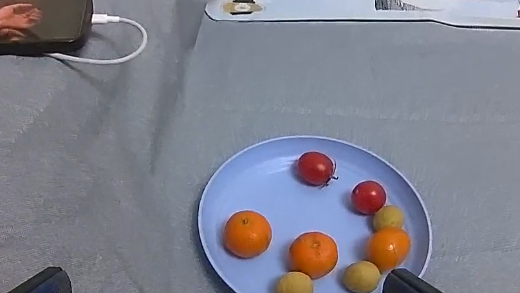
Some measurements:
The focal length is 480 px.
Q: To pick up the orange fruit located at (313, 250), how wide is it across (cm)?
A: Around 3.9 centimetres across.
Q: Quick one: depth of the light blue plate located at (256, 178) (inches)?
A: That's 17.7 inches.
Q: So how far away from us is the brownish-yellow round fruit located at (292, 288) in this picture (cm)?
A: Looks like 35.2 centimetres.
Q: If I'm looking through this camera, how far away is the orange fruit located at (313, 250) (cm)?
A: I'd estimate 36.6 centimetres.
